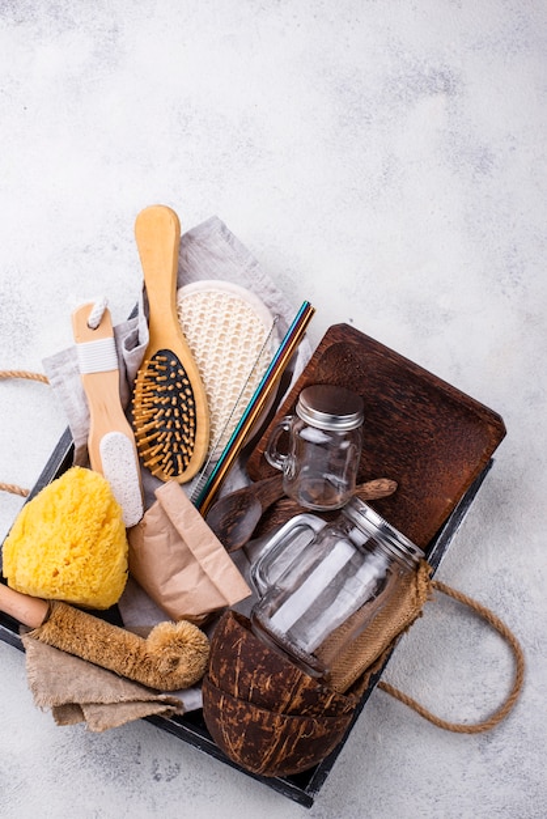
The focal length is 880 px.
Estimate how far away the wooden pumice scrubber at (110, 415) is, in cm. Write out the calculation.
Edge pixels: (89, 303), (127, 528)
True size ~ 21.2 cm
Apparent size = sqrt((127 - 89)**2 + (528 - 303)**2) = 228 px
Distance from the camera = focal length * true size / apparent size = 880 * 21.2 / 228 = 81.8 cm
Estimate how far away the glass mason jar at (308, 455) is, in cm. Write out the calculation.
Edge pixels: (318, 384), (318, 511)
True size ~ 11.3 cm
Apparent size = 511 - 384 = 127 px
Distance from the camera = focal length * true size / apparent size = 880 * 11.3 / 127 = 78.3 cm
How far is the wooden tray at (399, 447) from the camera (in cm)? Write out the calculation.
Edge pixels: (287, 395), (461, 499)
True size ~ 18.6 cm
Apparent size = sqrt((461 - 287)**2 + (499 - 395)**2) = 203 px
Distance from the camera = focal length * true size / apparent size = 880 * 18.6 / 203 = 80.6 cm
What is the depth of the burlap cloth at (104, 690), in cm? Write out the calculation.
Edge pixels: (21, 640), (183, 709)
True size ~ 14.8 cm
Apparent size = sqrt((183 - 21)**2 + (709 - 640)**2) = 176 px
Distance from the camera = focal length * true size / apparent size = 880 * 14.8 / 176 = 74.0 cm
